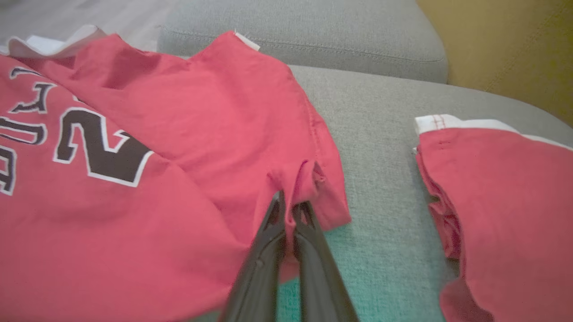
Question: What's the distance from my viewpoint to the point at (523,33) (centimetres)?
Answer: around 30.5 cm

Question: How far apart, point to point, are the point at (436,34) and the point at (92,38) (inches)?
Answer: around 21.5 in

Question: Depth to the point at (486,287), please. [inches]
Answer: around 3.8 in

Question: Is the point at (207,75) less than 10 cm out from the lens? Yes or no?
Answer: no

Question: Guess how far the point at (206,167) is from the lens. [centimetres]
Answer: around 14.8 cm

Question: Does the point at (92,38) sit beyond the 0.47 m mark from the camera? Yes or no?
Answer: no

